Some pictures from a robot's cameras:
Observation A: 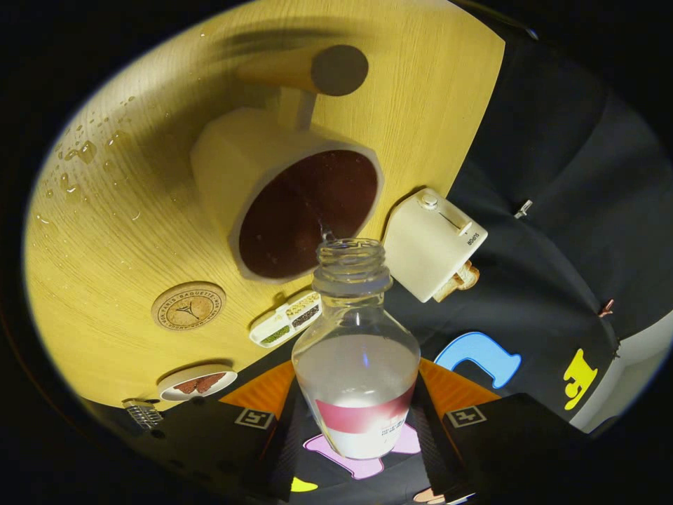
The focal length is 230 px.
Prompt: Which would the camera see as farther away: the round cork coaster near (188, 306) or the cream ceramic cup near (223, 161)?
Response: Farther: the round cork coaster

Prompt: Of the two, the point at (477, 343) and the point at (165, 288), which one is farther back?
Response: The point at (477, 343) is farther.

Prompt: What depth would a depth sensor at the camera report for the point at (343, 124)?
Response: Depth: 0.20 m.

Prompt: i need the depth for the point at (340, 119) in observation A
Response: Approximately 0.19 m.

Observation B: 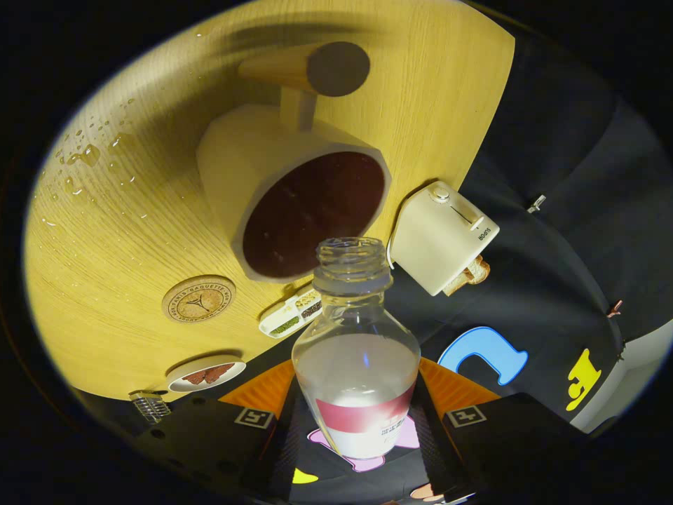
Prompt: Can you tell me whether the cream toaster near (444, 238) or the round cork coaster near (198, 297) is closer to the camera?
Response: The round cork coaster is nearer the lens.

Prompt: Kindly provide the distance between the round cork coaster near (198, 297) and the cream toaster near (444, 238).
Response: Close to 0.35 m.

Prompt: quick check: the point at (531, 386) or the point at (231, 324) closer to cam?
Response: The point at (231, 324) is nearer the lens.

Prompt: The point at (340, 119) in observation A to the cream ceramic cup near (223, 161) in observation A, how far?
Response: It comes to 0.15 m.

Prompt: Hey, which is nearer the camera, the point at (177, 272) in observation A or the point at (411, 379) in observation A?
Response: Pretty sure it's the point at (411, 379) in observation A.

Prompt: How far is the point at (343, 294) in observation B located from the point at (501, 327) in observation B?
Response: roughly 0.73 m

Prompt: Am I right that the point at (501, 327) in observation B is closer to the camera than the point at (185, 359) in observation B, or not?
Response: Nope

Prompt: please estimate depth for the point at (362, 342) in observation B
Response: Roughly 0.09 m from the viewpoint.

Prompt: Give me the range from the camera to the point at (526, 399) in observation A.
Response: Its depth is about 0.05 m.

